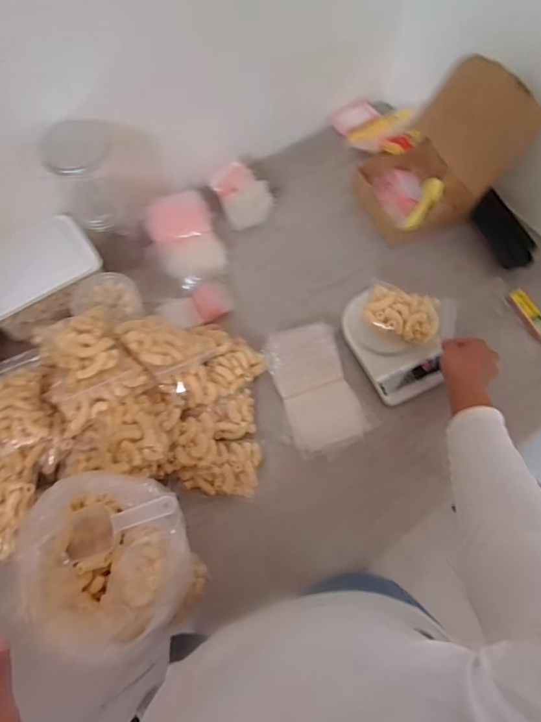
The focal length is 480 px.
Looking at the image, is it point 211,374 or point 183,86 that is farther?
point 183,86

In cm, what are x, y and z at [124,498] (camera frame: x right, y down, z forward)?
(-15.8, 14.8, 52.0)

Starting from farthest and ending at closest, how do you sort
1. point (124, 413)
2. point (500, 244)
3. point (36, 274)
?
point (500, 244) > point (36, 274) > point (124, 413)

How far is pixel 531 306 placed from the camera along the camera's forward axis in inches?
31.24

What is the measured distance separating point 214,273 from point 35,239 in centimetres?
28.2

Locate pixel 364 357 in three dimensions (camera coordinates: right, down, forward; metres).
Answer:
(0.147, -0.006, 0.756)

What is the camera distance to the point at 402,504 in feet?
2.21

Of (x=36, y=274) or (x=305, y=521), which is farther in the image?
(x=36, y=274)

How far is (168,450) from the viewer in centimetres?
65.9

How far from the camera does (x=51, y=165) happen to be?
0.65 meters

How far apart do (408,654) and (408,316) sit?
20.05 inches

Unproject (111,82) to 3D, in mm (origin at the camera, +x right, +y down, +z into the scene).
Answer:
(-241, -423, 731)

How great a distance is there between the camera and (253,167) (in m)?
0.92

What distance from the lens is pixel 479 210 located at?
0.86 meters

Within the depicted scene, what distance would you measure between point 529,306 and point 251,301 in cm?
46.0

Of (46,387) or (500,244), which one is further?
(500,244)

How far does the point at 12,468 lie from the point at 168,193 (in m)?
0.52

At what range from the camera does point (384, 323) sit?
0.72 meters

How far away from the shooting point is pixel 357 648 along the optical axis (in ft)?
1.08

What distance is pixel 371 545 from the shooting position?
0.67 metres

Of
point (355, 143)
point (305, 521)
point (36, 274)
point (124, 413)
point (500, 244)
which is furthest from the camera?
point (355, 143)

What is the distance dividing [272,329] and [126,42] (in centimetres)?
47.9

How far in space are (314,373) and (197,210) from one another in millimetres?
353
